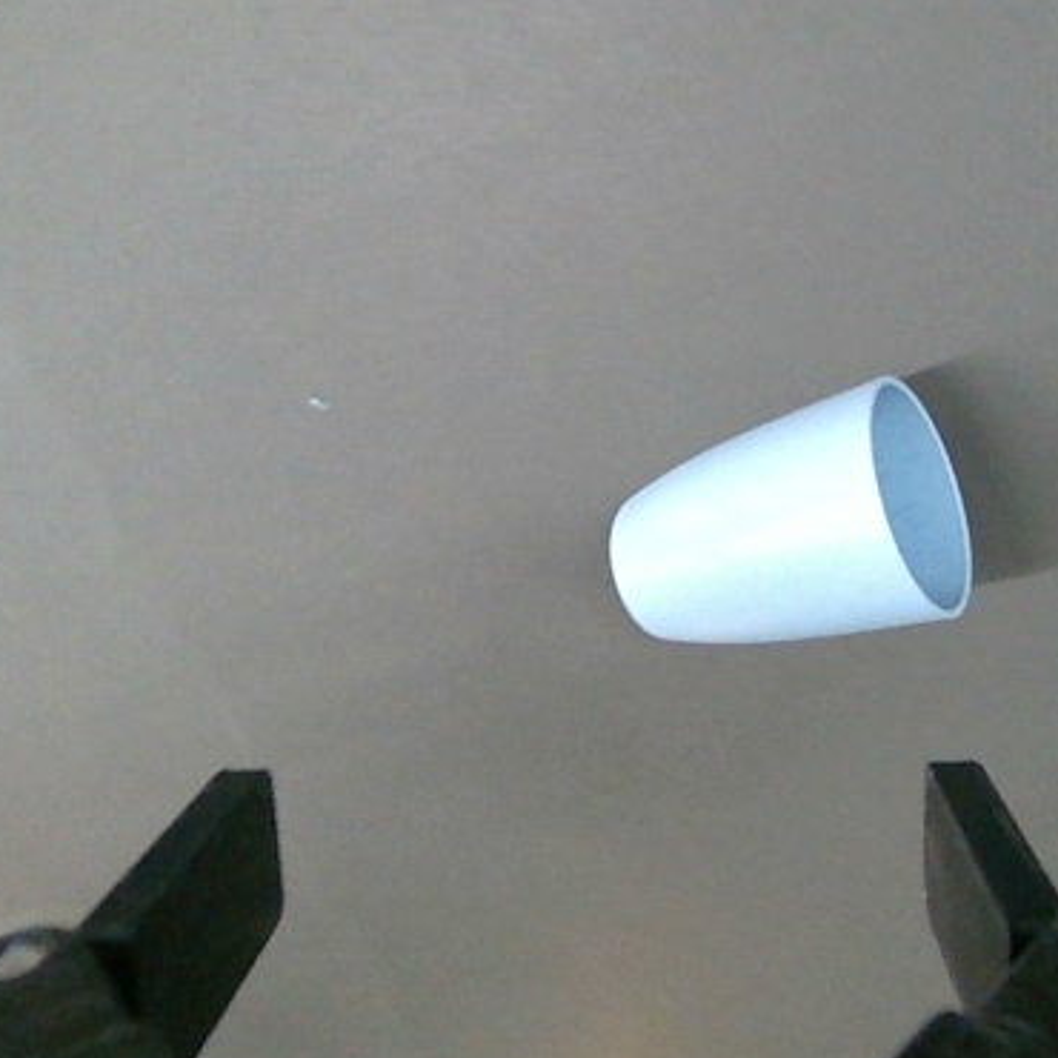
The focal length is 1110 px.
Edge to edge, how wide is the cup in inches? Digits only.
2.7
What's the z-distance of the cup from the camera in inches? Digits only.
12.9
Report the longest visible dimension of the cup. I need it in inches. Digits only.
4.7
